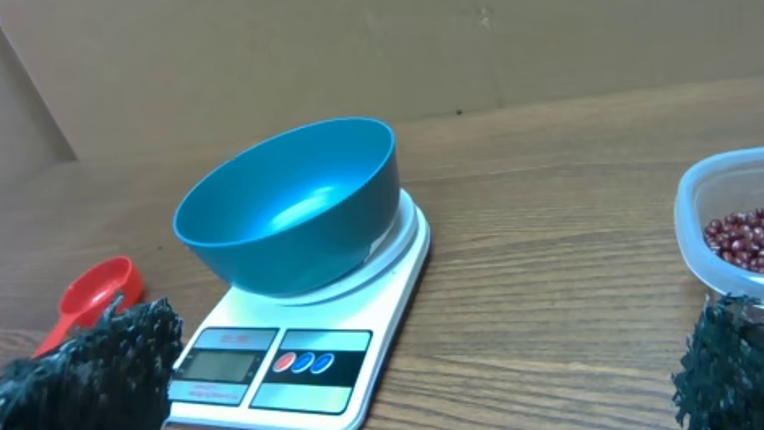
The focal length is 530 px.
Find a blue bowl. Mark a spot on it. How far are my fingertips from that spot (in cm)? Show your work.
Where the fingertips would meet: at (437, 332), depth ≈ 9.5 cm
Blue bowl: at (307, 197), depth ≈ 46.6 cm
Ahead = object depth - fingertip depth = 46.6 - 9.5 = 37.1 cm
Right of the fingertips ≈ -11.5 cm
Down from the fingertips ≈ 1.7 cm
Straight-line distance = √(ahead² + right² + down²) = √(37.1² + (-11.5)² + 1.7²) = 38.9 cm
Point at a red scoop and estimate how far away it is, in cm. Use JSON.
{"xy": [112, 276], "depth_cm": 49.0}
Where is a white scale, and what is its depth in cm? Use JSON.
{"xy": [283, 359], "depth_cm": 33.7}
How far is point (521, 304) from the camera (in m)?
0.35
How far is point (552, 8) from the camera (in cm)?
57.2
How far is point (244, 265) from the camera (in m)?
0.33
